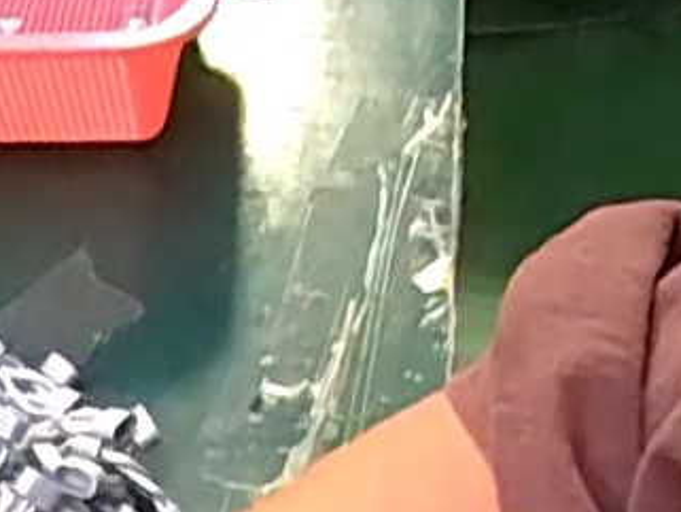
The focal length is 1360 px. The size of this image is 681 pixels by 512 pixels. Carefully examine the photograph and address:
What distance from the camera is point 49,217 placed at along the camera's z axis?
54.4 centimetres

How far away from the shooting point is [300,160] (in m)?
0.574

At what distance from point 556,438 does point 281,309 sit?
0.221 metres

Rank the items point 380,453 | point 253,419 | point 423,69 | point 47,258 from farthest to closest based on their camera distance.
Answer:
point 423,69 → point 47,258 → point 253,419 → point 380,453

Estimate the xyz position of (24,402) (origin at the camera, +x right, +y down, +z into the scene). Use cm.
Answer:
(-10.9, 5.1, 46.4)

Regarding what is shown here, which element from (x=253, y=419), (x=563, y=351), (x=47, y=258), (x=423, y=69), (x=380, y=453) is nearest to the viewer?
(x=563, y=351)

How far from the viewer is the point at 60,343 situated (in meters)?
0.492

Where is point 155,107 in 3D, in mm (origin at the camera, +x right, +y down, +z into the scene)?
(-76, -61, 556)

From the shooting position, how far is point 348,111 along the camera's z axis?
1.970ft

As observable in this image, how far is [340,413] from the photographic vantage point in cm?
47.1

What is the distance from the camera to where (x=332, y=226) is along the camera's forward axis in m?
0.542

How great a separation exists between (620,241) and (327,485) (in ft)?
0.305

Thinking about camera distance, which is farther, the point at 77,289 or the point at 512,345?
the point at 77,289

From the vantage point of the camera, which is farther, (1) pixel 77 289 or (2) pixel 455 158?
(2) pixel 455 158

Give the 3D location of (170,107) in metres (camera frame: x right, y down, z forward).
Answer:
(-0.071, -0.062, 0.568)

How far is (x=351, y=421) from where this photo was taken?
1.536 ft

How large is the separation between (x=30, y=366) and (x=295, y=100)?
0.183 meters

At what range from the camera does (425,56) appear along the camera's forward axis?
624mm

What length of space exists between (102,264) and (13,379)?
7.2 centimetres

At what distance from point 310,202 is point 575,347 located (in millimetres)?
251

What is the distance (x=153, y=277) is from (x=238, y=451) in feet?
0.292

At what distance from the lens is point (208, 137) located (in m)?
0.586

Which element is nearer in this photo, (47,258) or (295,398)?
(295,398)
